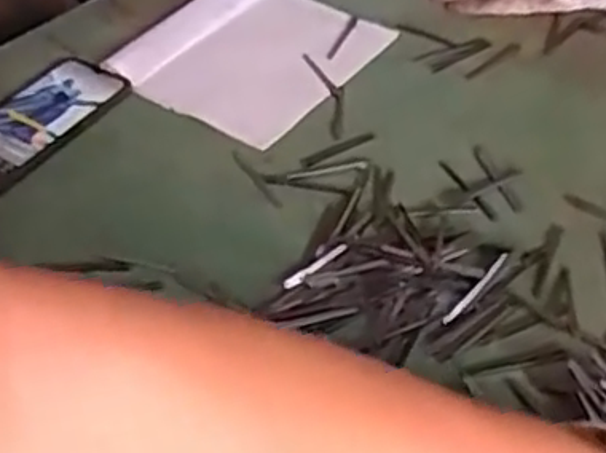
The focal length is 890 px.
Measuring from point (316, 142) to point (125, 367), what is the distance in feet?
1.53

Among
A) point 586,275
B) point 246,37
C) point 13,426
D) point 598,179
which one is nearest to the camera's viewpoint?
point 13,426

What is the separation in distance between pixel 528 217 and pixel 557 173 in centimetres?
5.2

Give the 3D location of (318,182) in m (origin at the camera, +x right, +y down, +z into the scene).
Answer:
(0.011, -0.032, 0.659)

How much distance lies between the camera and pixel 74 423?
23.5 cm

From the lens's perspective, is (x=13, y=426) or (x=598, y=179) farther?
(x=598, y=179)

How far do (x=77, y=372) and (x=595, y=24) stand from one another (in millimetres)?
684

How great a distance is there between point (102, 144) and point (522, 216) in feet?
1.06

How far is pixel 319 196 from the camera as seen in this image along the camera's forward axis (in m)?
0.65

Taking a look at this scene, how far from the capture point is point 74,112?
2.327ft

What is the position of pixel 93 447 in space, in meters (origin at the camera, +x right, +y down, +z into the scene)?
(-0.058, 0.061, 0.243)

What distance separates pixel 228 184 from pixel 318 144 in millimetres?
82

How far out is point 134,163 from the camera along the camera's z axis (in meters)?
0.68

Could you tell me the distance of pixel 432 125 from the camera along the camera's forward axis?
70.1 cm

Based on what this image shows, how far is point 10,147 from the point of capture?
686mm

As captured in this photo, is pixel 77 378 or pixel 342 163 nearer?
pixel 77 378

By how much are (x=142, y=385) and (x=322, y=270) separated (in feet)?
1.14

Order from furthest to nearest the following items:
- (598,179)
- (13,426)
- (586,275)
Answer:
1. (598,179)
2. (586,275)
3. (13,426)

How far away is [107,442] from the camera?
24.4 cm

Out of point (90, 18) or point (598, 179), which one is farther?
point (90, 18)

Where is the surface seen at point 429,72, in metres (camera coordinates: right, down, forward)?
(0.105, -0.129, 0.755)

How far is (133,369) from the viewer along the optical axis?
24.2 cm

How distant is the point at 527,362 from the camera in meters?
0.54
